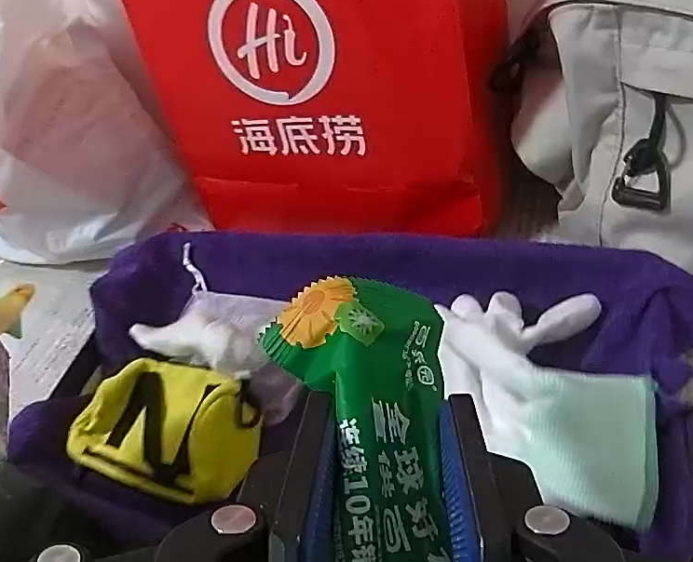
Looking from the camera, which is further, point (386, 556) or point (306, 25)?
point (306, 25)

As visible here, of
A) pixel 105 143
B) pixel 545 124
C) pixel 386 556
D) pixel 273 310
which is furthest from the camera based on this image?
pixel 105 143

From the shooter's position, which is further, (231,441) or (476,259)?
(476,259)

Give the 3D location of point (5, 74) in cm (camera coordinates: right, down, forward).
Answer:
(-23.9, -13.9, 32.7)

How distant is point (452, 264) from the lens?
333 millimetres

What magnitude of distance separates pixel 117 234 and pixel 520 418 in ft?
1.126

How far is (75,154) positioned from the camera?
38.7 centimetres

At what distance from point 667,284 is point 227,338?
0.229 meters

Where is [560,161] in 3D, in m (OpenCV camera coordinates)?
(0.128, -0.072, 0.324)

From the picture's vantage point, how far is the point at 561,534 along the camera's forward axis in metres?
0.073

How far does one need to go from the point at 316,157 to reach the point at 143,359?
0.542 ft

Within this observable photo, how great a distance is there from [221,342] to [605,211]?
0.222 m

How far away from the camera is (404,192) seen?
35.4 centimetres

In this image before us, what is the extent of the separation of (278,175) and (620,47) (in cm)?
23.5

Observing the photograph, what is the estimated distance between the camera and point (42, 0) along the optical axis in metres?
0.332

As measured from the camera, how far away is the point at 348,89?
31.8cm

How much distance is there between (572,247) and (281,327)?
22.8cm

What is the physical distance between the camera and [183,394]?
0.302 meters

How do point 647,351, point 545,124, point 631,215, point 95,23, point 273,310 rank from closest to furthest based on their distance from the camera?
point 647,351, point 631,215, point 545,124, point 273,310, point 95,23

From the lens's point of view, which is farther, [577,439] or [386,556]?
[577,439]

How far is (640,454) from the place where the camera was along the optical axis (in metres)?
0.187

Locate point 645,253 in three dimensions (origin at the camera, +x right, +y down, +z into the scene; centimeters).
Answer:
(16.5, -1.4, 28.6)

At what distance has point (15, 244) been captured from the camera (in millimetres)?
453
